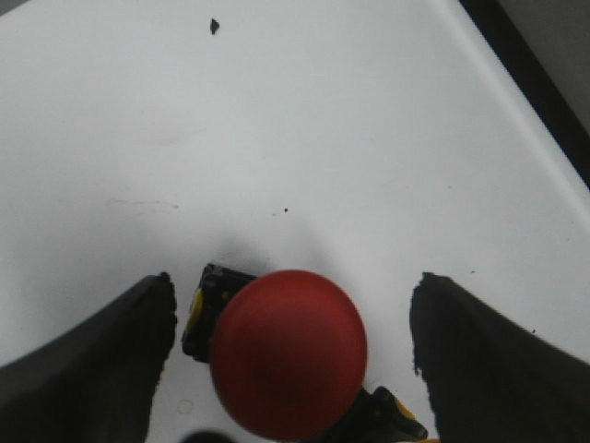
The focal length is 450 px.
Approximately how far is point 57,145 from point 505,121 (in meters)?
0.20

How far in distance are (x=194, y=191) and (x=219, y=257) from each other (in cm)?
2.7

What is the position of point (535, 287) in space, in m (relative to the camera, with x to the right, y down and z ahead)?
(0.116, 0.042, 0.222)

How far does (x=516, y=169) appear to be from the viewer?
0.23 meters

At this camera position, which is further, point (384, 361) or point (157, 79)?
point (384, 361)

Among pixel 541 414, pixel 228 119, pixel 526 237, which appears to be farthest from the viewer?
pixel 526 237

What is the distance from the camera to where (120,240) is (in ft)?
0.54

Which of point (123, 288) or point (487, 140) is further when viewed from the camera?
point (487, 140)

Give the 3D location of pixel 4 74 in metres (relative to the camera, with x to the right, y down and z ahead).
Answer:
(-0.101, -0.044, 0.157)

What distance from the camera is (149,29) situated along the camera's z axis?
6.85 inches

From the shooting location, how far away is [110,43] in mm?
169

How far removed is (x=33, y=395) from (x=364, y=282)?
0.14m

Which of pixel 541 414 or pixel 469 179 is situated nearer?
pixel 541 414

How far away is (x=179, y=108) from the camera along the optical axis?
0.17 m

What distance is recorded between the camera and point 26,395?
0.06 m

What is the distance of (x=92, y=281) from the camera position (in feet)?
0.53

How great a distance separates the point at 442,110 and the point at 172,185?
0.13 metres

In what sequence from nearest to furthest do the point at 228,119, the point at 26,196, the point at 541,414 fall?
the point at 541,414
the point at 26,196
the point at 228,119

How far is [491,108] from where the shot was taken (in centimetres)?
22.3

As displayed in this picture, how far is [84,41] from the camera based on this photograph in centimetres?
16.6

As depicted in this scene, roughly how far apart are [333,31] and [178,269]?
0.395 ft

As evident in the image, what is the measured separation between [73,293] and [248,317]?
87 mm

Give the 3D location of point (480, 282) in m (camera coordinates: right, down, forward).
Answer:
(0.086, 0.038, 0.212)
